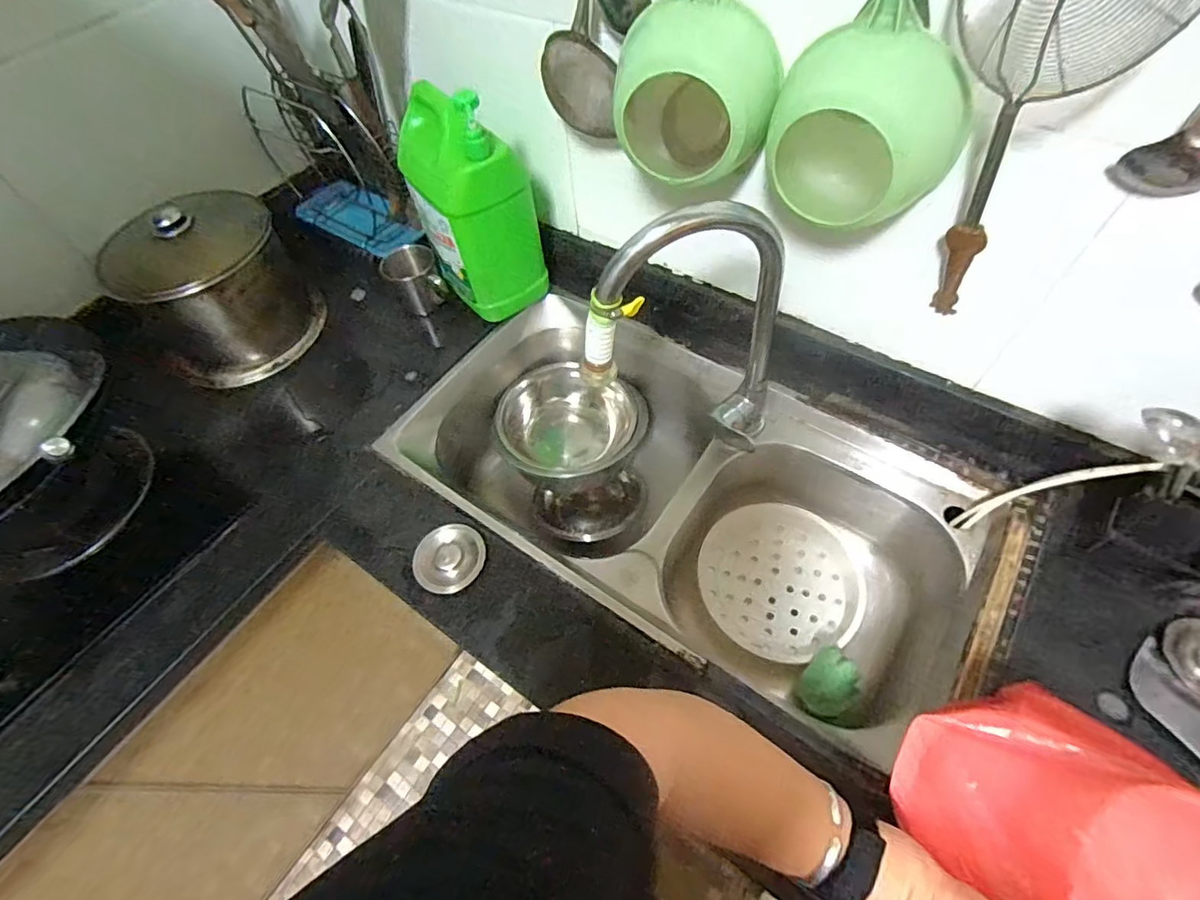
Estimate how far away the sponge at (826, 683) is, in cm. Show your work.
Edges: (804, 710), (853, 661)
Real span ~ 8.4 cm
Apparent span = sqrt((853 - 804)**2 + (710 - 661)**2) = 69 px
Focal length ~ 550 px
Depth = focal length * real span / apparent span = 550 * 8.4 / 69 = 67.0 cm
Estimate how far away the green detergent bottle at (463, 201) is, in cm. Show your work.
Edges: (422, 80), (512, 316)
Real span ~ 35.6 cm
Apparent span = sqrt((512 - 422)**2 + (316 - 80)**2) = 253 px
Depth = focal length * real span / apparent span = 550 * 35.6 / 253 = 77.4 cm
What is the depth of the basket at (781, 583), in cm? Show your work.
Edges: (698, 584), (866, 584)
Real span ~ 23.8 cm
Apparent span = 866 - 698 = 168 px
Depth = focal length * real span / apparent span = 550 * 23.8 / 168 = 77.9 cm
